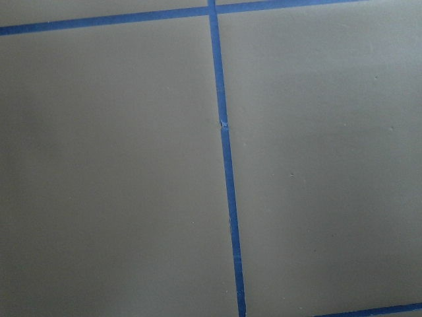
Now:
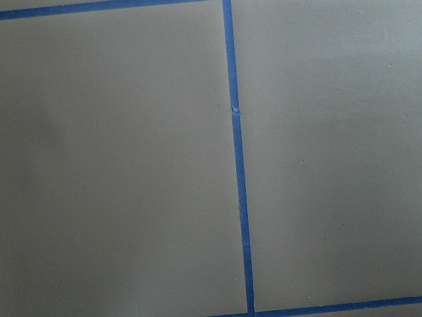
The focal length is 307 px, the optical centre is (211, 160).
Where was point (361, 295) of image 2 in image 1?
[351, 304]
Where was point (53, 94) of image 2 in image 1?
[41, 111]
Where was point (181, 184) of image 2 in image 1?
[171, 199]
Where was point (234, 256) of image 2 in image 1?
[225, 269]
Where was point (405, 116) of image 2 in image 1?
[391, 128]
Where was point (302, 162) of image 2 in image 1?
[291, 175]
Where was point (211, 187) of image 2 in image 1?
[201, 201]
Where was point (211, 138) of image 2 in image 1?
[200, 153]
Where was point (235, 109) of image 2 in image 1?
[224, 124]
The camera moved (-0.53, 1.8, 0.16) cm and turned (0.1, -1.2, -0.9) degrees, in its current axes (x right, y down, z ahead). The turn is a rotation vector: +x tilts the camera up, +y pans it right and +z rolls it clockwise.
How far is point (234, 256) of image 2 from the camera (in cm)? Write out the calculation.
In image 1: (225, 269)
Lens distortion: small
Corrected for the turn = (225, 269) rotated by (-0.1, 1.2, 0.9) degrees = (230, 270)
Shift in y = 270 - 256 = 14 px
Pixels from centre = 270 - 160 = 110 px
Depth = (focal length · move down - pixels from centre · move ahead) / shift = (307 · 1.8 - 110 · 0.16) / 14 = (552.6 - 17.6) / 14 = 535 / 14 = 38.2 cm
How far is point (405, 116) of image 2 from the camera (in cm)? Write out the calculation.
In image 1: (391, 128)
Lens distortion: small
Corrected for the turn = (391, 128) rotated by (-0.1, 1.2, 0.9) degrees = (400, 131)
Shift in y = 131 - 116 = 15 px
Pixels from centre = 131 - 160 = -29 px
Depth = (focal length · move down - pixels from centre · move ahead) / shift = (307 · 1.8 - (-29) · 0.16) / 15 = (552.6 - (-4.64)) / 15 = 557.24 / 15 = 37.1 cm
